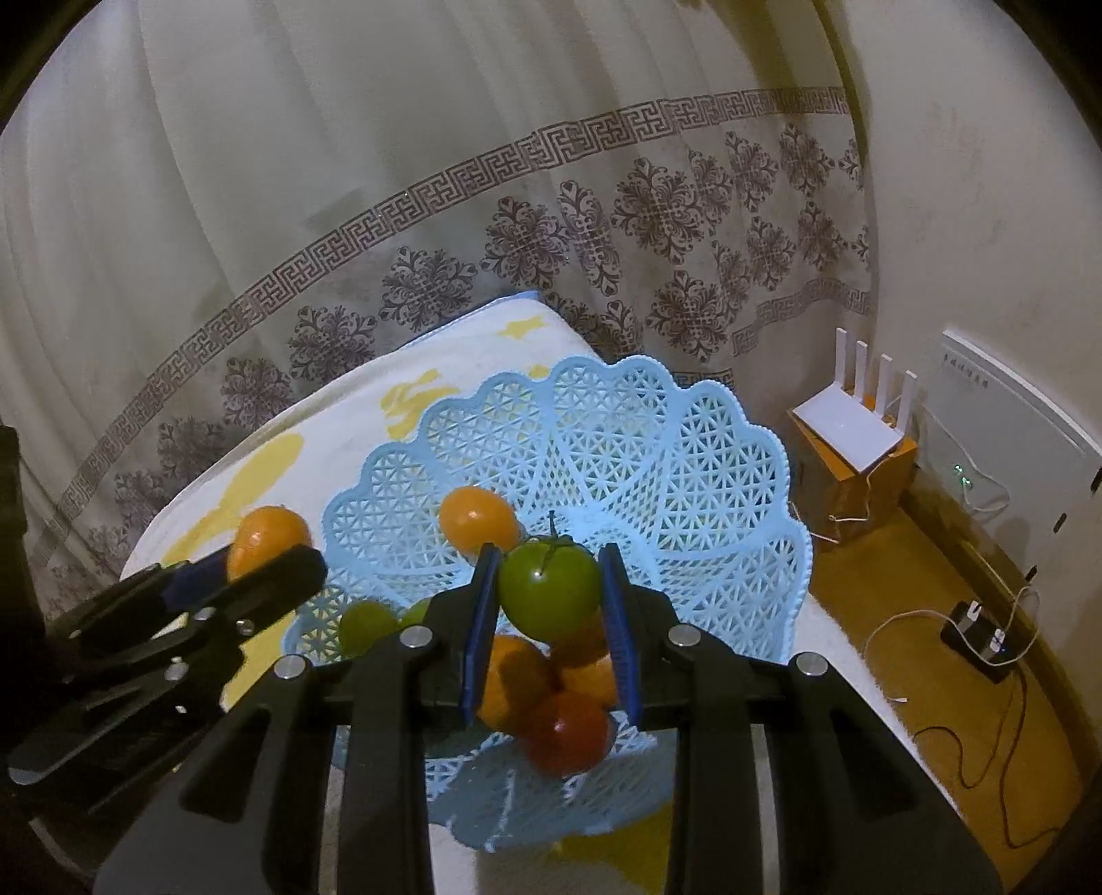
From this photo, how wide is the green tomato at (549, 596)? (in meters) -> Approx. 0.029 metres.
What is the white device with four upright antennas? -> It looks like a Wi-Fi router.
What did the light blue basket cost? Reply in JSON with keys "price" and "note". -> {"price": null, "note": "The photo can't show what the basket cost."}
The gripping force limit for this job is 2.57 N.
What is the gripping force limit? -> 2.57 N
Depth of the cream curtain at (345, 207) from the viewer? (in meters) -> Approx. 0.435 metres.
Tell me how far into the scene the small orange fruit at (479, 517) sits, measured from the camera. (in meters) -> Approx. 0.198 metres.
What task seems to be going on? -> Grippers seem to be moving fruit and tomatoes into or out of a basket.
